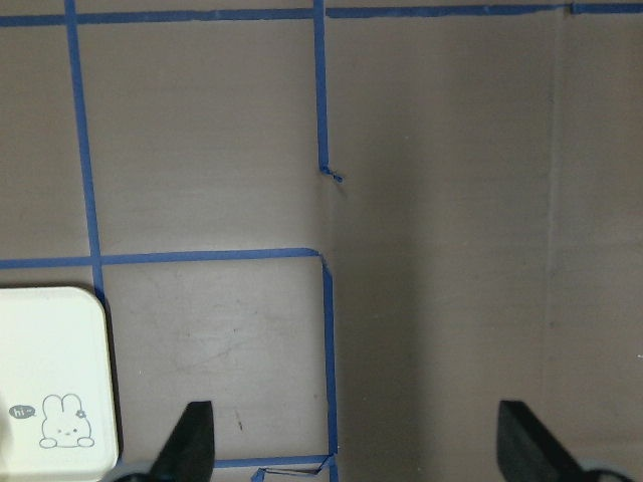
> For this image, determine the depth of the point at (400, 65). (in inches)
18.3 inches or so.
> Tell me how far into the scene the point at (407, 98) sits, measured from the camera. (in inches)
Close to 18.5 inches.
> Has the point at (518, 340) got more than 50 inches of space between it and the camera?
no
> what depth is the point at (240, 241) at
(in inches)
I'd say 19.1 inches.
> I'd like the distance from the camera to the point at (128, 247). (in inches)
Roughly 19.0 inches from the viewpoint.
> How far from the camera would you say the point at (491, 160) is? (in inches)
19.0 inches, roughly.
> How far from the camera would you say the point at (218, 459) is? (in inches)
20.5 inches.
